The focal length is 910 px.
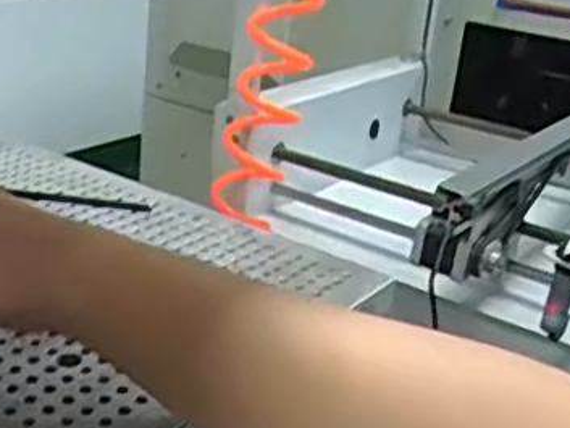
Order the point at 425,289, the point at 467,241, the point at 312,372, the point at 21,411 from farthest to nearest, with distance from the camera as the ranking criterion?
the point at 425,289, the point at 467,241, the point at 21,411, the point at 312,372

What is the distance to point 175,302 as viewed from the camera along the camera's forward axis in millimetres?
292

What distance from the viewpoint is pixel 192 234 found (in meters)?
0.503

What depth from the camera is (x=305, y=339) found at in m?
0.291

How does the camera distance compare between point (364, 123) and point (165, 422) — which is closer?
point (165, 422)

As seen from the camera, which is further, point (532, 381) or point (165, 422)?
point (165, 422)

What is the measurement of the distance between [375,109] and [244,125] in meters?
0.293

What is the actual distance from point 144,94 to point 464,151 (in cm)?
84.9

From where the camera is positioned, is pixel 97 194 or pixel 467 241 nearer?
pixel 97 194

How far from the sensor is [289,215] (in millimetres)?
1025

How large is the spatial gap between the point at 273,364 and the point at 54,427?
0.090m

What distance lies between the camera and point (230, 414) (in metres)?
0.304

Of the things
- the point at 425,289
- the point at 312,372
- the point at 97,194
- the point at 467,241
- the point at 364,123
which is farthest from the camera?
the point at 364,123

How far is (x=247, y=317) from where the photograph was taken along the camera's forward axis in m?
0.289

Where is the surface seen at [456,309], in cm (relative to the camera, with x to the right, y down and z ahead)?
(15.9, 8.9, 87.1)

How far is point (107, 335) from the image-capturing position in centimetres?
30.4

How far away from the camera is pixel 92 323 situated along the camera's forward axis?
0.986ft

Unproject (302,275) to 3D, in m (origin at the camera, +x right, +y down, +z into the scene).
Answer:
(0.009, 0.031, 0.468)

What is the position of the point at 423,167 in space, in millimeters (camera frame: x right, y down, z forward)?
(194, -66, 1307)

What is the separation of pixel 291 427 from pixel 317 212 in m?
0.709

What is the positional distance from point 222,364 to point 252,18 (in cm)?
66.1

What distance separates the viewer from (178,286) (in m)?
0.290

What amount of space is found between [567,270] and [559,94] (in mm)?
1035
